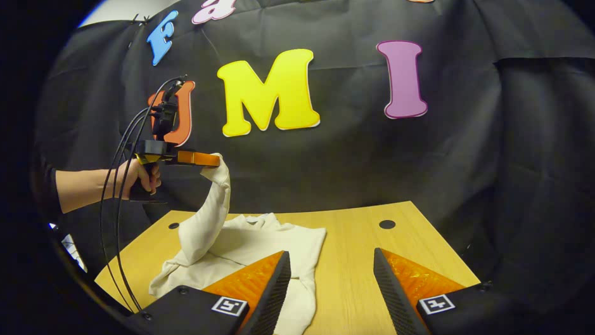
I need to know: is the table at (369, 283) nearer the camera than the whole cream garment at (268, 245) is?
Yep
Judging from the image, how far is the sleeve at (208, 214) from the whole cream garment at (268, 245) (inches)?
About 9.3 inches
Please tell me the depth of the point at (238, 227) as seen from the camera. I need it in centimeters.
About 71.1 centimeters
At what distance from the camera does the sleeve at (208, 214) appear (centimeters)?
About 44.9 centimeters
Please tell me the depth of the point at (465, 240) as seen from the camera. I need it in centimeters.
About 64.0 centimeters
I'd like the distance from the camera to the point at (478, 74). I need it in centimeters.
About 43.6 centimeters
